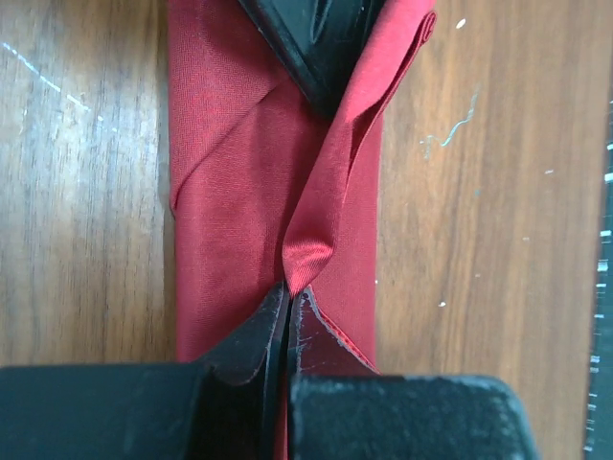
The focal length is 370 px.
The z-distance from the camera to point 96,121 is 12.3 centimetres.
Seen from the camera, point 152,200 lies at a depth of 13.2 centimetres.
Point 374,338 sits 17.9 centimetres from the camera.
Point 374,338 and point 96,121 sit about 14.6 centimetres from each other.
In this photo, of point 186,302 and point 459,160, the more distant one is point 459,160.
